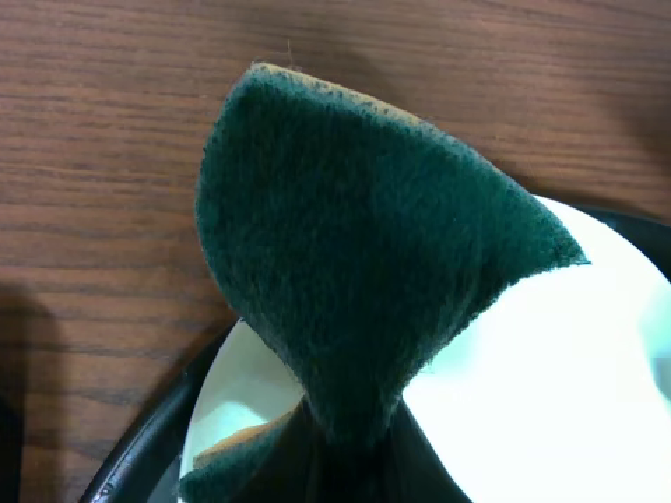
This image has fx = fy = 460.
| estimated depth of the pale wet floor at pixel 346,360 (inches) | pale wet floor not found |
| the point at 325,472 depth estimate (inches) | 3.0 |
| depth to the dark green sponge at pixel 362,252 (inches) | 3.0 |
